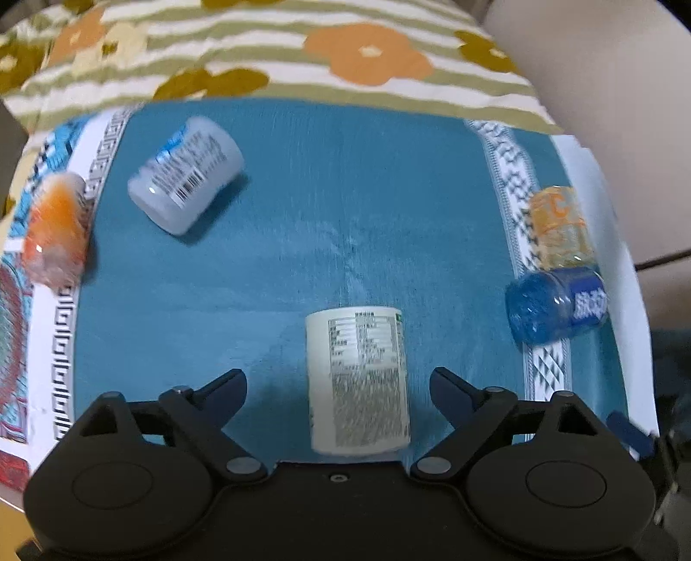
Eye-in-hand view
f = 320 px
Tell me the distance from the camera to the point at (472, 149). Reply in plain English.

About 12.0 inches.

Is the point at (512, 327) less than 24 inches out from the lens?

Yes

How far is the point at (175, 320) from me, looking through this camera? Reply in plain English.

I'd estimate 8.6 inches.

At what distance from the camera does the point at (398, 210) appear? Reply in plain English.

About 10.5 inches.

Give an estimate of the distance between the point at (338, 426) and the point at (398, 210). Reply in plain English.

Best guess: 7.3 inches.

